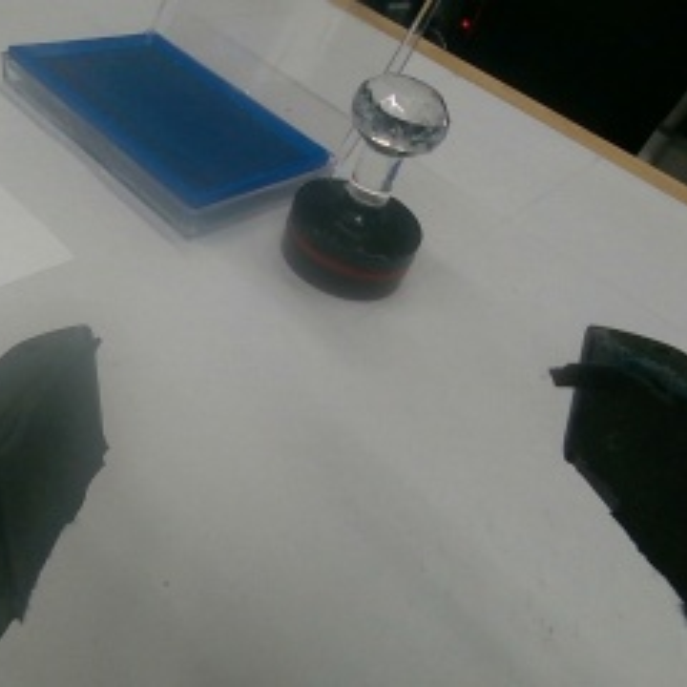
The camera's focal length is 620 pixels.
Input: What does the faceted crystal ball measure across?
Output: roughly 31 mm
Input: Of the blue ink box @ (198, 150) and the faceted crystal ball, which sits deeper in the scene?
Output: the blue ink box
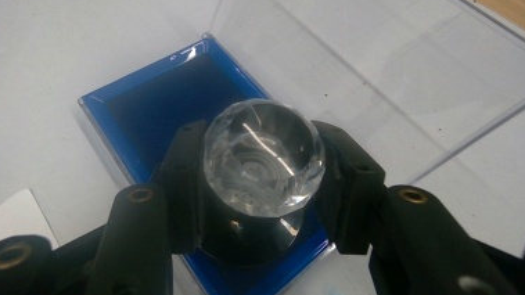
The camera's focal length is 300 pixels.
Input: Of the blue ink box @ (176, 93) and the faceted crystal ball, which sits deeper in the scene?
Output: the blue ink box
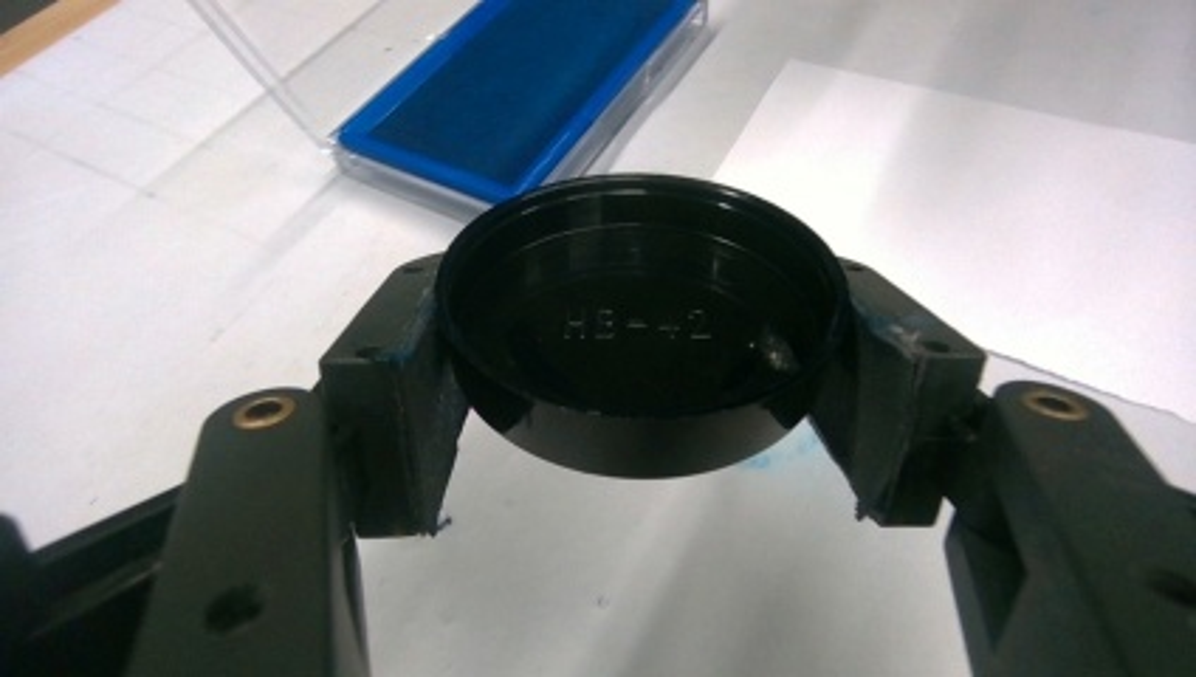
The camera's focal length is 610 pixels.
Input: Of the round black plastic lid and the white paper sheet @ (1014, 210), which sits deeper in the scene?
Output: the white paper sheet
